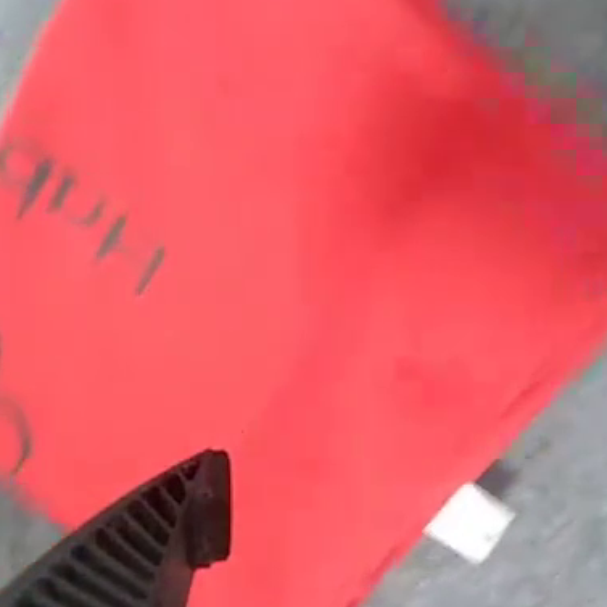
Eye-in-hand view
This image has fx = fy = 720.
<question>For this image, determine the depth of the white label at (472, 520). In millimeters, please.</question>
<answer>190 millimeters</answer>
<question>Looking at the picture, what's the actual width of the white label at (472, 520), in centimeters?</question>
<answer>1.7 centimeters</answer>
